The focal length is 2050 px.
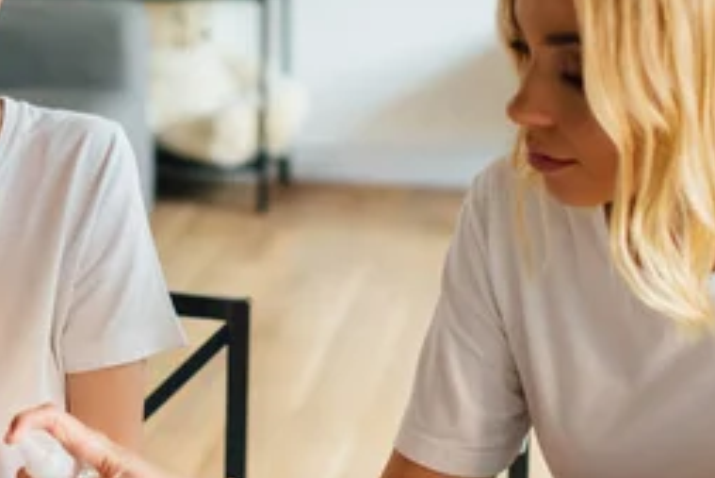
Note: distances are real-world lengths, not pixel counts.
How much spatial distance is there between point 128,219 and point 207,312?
156 millimetres

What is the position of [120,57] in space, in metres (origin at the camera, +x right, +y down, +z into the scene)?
(-0.49, -0.37, 4.19)

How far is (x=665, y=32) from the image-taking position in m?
1.31

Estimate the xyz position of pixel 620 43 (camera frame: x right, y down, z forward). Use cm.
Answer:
(16, -12, 131)

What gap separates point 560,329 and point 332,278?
2.94 m

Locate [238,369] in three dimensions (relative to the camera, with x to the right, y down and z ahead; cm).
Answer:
(-10, 11, 172)

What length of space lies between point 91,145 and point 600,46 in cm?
48

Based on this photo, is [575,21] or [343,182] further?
[343,182]

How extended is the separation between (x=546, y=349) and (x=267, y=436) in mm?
2004

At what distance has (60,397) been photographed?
5.30ft

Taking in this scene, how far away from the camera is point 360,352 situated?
393cm

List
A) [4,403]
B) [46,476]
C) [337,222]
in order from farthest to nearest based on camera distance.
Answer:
[337,222] > [4,403] > [46,476]

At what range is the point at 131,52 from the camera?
4228 mm

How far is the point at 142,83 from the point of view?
14.1 feet

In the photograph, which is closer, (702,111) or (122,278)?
(702,111)

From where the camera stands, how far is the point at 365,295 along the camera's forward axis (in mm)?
4297

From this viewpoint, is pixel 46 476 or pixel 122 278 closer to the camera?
pixel 46 476

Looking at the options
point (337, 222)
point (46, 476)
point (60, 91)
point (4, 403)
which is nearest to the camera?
point (46, 476)

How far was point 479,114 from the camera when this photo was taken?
204 inches

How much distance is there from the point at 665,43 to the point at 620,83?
0.04 metres

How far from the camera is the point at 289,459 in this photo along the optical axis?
3355mm

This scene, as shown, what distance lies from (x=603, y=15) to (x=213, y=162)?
11.9ft

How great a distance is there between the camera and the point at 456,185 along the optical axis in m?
5.22
